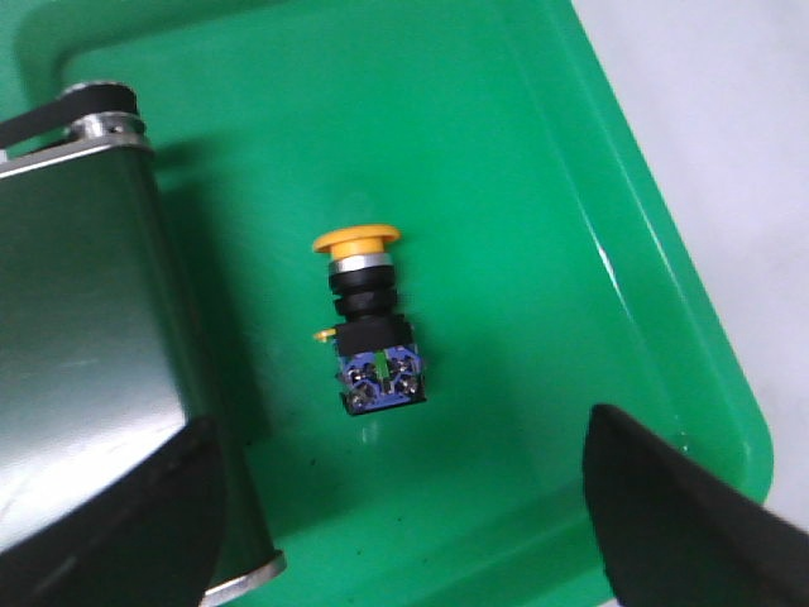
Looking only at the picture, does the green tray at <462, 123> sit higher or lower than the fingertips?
higher

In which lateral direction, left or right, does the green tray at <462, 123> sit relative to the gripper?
right

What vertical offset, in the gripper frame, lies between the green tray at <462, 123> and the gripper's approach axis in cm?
3.9cm up

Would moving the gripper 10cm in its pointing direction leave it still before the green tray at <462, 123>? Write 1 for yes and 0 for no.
1

